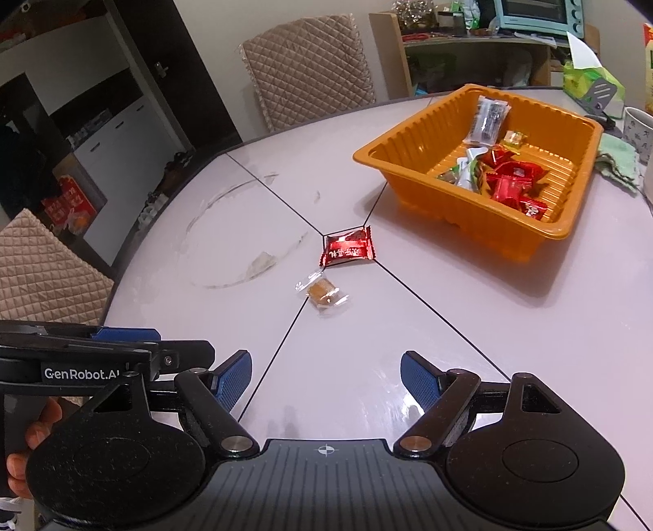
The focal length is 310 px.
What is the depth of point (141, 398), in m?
0.067
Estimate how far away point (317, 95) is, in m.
0.990
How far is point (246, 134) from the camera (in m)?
1.343
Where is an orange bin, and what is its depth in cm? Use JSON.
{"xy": [418, 150], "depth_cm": 32.4}
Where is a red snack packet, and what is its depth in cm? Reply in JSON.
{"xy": [352, 244], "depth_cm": 28.8}
